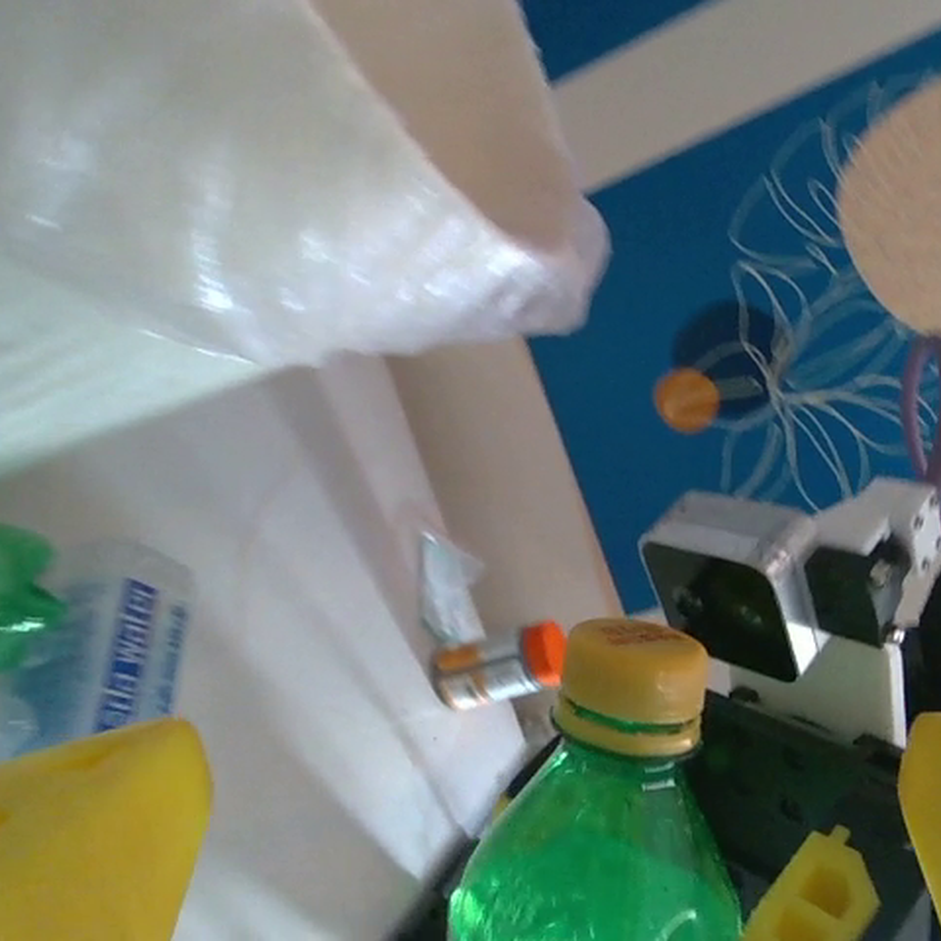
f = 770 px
Would the bottle located at x=602, y=853 remain out ahead of the end effector after it moves 0.6 inches forward? Yes or no?

yes

I need to center on the bottle located at x=602, y=853. Shift left or right?

right

How far is the yellow cap from me, looking through this camera? Roughly is fine.

6 inches

